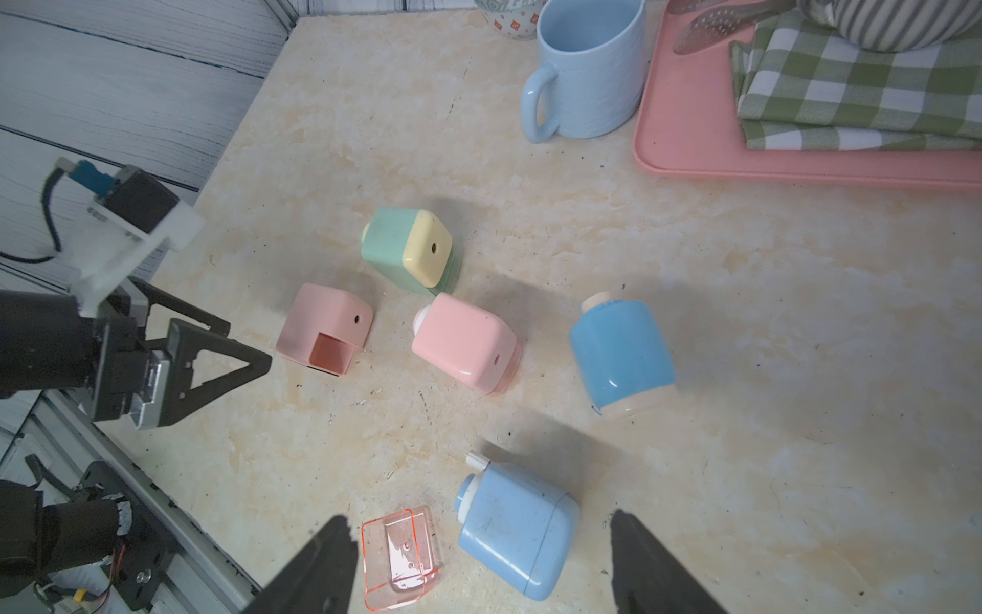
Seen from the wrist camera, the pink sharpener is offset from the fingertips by 15.6 cm to the left.
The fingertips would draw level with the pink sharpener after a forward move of 23.0 cm.
